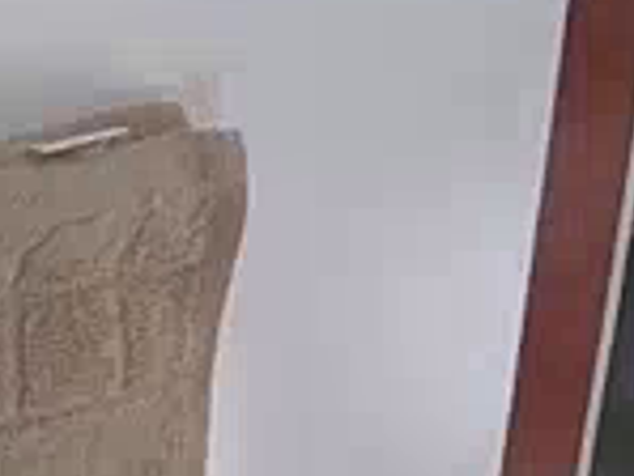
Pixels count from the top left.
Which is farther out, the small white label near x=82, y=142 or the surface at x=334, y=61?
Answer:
The surface at x=334, y=61 sits farther back.
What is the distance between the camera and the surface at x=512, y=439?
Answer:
Depth: 2710 mm.
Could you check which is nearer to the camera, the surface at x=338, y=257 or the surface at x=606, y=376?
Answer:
Closer: the surface at x=338, y=257
